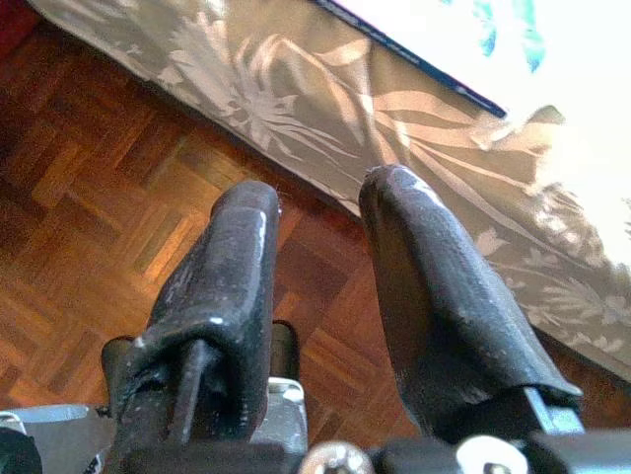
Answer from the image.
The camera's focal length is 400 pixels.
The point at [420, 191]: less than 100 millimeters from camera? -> yes
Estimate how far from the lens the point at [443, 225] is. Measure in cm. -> 6.8 centimeters
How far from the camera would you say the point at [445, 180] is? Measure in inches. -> 12.0 inches
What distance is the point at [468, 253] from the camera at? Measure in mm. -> 65 millimeters
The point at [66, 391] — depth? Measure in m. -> 0.677 meters
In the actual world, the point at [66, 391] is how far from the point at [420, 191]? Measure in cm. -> 80.0 centimeters
